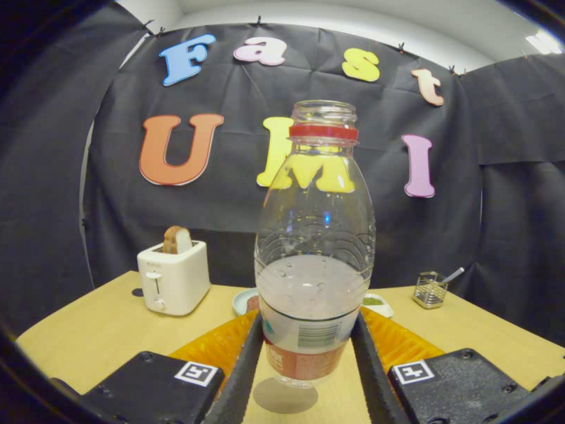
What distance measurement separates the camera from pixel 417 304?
1.692 feet

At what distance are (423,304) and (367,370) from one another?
592mm

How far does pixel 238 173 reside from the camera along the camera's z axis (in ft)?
2.394

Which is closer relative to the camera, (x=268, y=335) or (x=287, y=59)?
(x=268, y=335)

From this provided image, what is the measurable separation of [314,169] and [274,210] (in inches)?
1.01

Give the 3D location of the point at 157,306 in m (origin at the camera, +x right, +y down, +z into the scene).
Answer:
(-0.286, 0.233, 0.415)

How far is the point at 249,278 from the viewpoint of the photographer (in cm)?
71.8

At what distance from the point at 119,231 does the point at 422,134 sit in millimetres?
1314

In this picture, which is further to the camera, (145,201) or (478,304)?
(478,304)

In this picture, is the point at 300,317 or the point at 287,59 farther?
the point at 287,59

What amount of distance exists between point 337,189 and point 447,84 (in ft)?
4.989

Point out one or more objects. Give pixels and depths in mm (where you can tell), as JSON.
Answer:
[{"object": "white toaster", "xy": [173, 276], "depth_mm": 424}, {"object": "little wire basket", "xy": [431, 290]}, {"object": "bottle", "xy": [314, 258], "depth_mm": 90}, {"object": "table", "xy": [96, 334]}]

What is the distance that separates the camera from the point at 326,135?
0.088 metres

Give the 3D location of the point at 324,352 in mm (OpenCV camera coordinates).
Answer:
(21, 89, 103)

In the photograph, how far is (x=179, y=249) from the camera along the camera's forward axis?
0.502 meters

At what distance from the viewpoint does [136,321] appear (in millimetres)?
375

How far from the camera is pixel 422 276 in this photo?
1.977 feet

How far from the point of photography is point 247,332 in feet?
0.370
